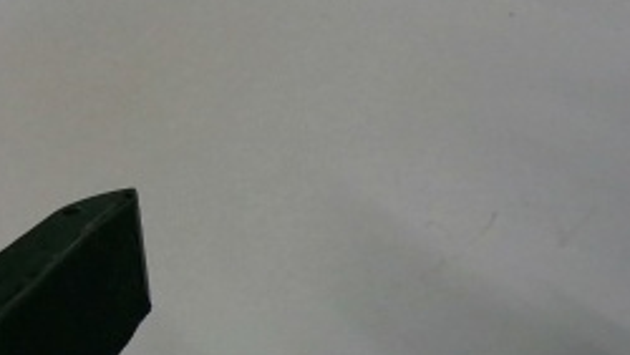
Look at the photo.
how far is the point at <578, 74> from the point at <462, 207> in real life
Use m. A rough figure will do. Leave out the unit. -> 0.06
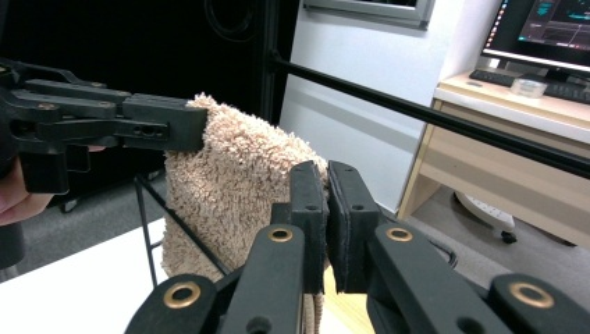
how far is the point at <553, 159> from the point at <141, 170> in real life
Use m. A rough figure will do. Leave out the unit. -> 1.71
